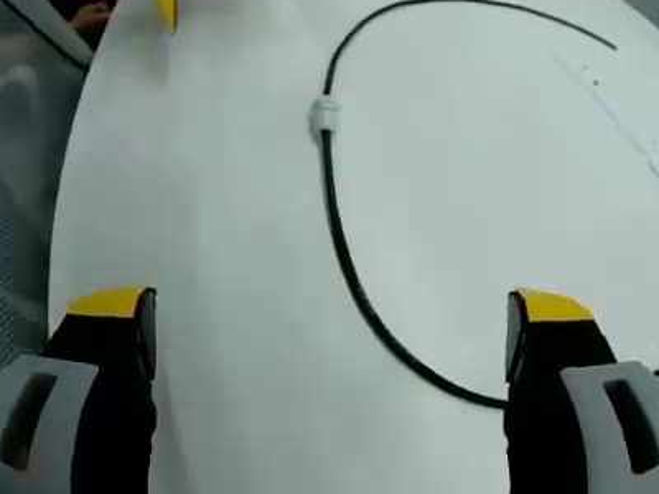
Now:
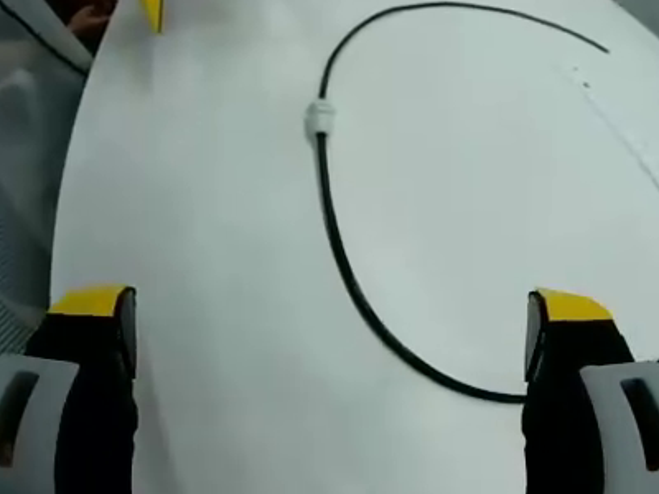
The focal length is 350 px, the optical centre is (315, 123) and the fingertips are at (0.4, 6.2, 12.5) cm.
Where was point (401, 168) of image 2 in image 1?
[408, 168]
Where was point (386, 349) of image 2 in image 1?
[389, 353]
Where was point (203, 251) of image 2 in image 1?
[213, 248]
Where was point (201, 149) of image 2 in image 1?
[209, 145]
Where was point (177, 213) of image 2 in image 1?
[185, 209]
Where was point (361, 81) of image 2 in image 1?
[367, 76]
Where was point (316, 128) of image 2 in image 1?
[320, 125]
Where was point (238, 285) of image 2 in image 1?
[249, 284]
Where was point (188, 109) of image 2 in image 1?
[196, 104]
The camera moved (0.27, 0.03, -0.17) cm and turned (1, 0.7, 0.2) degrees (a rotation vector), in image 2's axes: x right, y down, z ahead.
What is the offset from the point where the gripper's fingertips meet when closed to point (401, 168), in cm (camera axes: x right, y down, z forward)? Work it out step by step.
In image 1: (408, 168)
Lens distortion: small
Corrected for the turn = (408, 168) rotated by (-1, -0.7, -0.2) degrees = (404, 174)
Disparity in y = 174 - 168 = 6 px, too small to triangulate
Depth ≈ 26.8 cm
Right of the camera ≈ 6.8 cm
Down from the camera ≈ 3.5 cm
Offset = (right, down, depth) - fingertips = (6.8, 3.5, 26.8) - (0.4, 6.2, 12.5) = (6.4, -2.7, 14.3) cm
Would closing now pinch that exact spot? no
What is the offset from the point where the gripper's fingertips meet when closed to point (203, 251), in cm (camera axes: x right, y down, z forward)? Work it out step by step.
In image 1: (213, 248)
Lens distortion: too large to triangulate
Depth ≈ 21.2 cm
Right of the camera ≈ -7.4 cm
Down from the camera ≈ 8.4 cm
Offset = (right, down, depth) - fingertips = (-7.4, 8.4, 21.2) - (0.4, 6.2, 12.5) = (-7.8, 2.2, 8.7) cm
Would closing now pinch that exact spot? no
